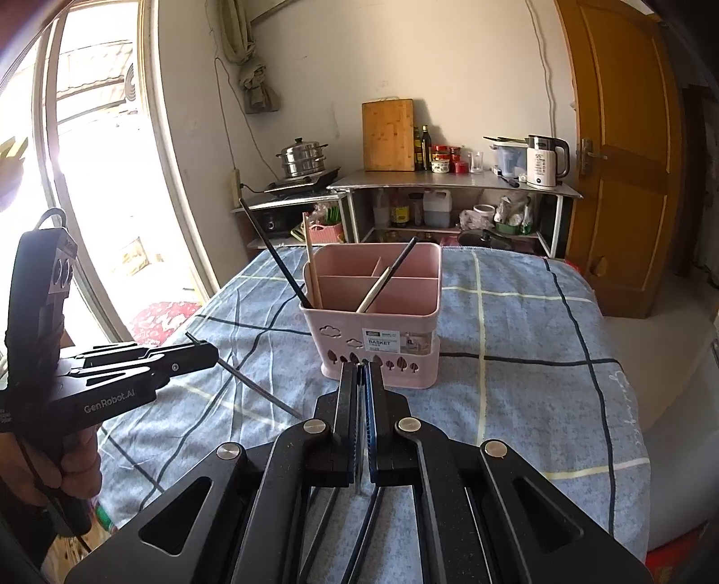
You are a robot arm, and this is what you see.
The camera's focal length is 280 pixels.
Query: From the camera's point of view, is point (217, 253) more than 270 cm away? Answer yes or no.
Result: no
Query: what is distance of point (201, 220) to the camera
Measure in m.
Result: It's roughly 1.296 m from the lens.
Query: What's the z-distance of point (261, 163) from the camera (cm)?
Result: Point (261, 163) sits about 160.0 cm away.
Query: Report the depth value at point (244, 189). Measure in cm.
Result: Its depth is about 151.4 cm.
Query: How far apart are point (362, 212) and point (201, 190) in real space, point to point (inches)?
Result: Approximately 35.6 in.
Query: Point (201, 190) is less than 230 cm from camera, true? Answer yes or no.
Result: yes
